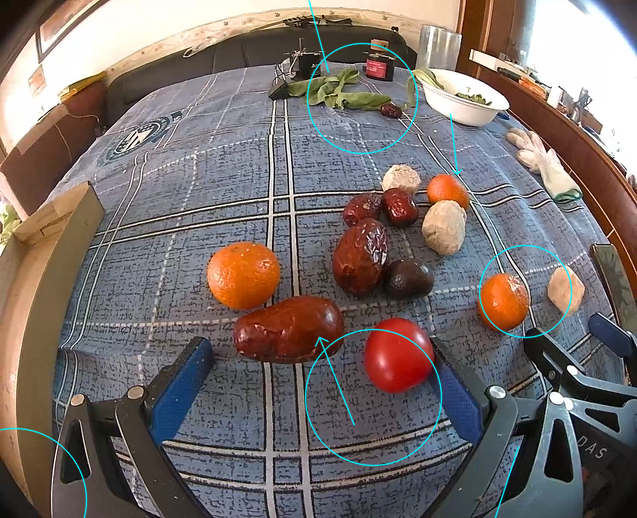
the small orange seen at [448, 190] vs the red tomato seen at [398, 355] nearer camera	the red tomato
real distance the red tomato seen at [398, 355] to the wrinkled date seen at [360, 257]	0.05m
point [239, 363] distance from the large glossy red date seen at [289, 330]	0.04m
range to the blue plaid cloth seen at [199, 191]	0.17m
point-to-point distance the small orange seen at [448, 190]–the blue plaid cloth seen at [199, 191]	0.18m
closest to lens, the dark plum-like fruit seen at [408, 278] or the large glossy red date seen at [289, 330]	the large glossy red date
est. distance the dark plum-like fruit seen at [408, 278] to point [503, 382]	0.08m
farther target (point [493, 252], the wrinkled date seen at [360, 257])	point [493, 252]
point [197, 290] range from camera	0.13m
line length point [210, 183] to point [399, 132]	0.20m
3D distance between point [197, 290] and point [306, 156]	0.14m
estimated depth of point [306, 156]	0.19m
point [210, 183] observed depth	0.18m
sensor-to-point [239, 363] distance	0.10m
